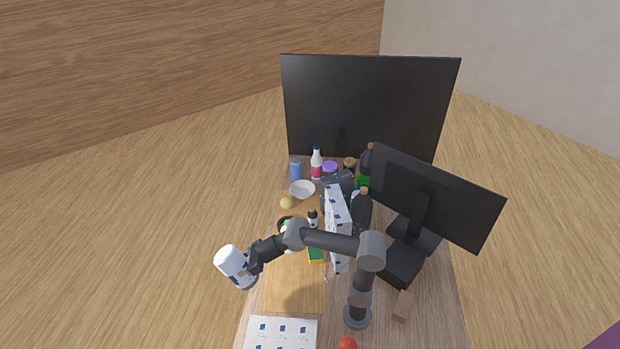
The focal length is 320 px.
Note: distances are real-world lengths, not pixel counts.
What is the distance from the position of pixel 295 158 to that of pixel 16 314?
204.4 centimetres

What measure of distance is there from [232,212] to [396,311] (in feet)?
5.770

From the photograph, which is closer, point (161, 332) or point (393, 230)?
point (393, 230)

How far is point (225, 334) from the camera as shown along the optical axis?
1.897 metres

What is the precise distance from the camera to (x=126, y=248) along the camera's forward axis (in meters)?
2.386

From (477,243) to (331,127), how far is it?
908 millimetres

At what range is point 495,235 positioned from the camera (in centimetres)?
236.7

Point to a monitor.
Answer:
(431,203)

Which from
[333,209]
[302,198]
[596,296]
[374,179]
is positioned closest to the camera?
[333,209]

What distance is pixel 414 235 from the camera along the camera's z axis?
1.420 meters

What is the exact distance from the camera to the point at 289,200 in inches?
61.28

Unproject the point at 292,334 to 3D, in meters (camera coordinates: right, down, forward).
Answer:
(-0.060, 0.542, 1.090)

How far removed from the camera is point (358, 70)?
153.4cm

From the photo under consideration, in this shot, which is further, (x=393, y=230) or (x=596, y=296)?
(x=596, y=296)

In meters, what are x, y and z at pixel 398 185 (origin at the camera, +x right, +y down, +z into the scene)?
(0.374, 0.045, 1.368)

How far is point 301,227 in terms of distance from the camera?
1053mm

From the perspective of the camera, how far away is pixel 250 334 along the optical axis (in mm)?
1095

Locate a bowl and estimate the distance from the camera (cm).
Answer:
(302, 189), 169.4 cm

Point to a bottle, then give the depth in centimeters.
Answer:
[361,212], 126.9 centimeters

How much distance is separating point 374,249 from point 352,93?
38.03 inches
